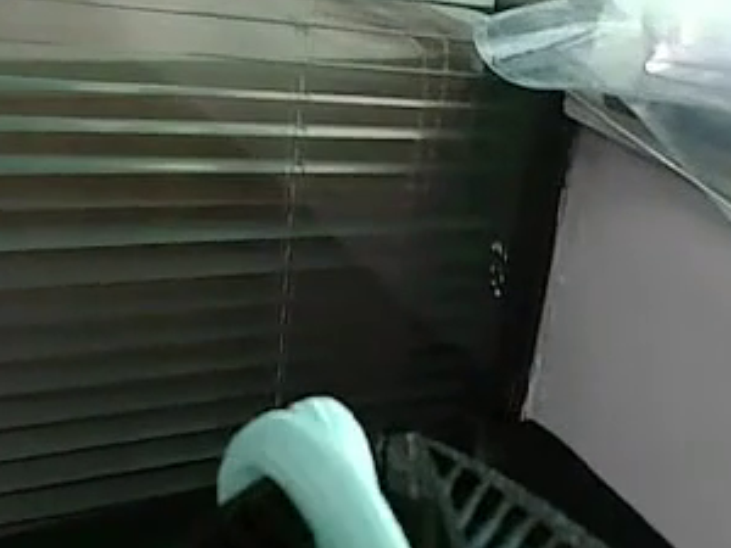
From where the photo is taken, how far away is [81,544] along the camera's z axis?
69.7 centimetres

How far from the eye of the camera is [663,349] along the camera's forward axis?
685 mm

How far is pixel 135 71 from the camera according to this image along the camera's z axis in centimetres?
58.8

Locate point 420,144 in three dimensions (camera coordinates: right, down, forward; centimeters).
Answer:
(3.5, -8.1, 69.5)

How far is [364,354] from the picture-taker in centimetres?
74.9

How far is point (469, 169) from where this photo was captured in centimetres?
71.9

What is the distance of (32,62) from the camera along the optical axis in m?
0.565

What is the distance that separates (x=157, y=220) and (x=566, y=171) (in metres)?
0.274

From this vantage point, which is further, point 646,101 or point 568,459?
point 568,459

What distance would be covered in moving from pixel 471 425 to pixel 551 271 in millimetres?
136

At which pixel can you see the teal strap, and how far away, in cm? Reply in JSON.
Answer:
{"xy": [342, 529], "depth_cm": 11.1}

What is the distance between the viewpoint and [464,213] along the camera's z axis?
0.733 metres

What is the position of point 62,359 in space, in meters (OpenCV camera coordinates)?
(-0.172, 0.049, 0.646)

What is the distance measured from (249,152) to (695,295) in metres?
0.277

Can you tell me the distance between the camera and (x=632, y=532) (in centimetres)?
72.2

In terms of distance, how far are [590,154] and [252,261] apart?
227mm
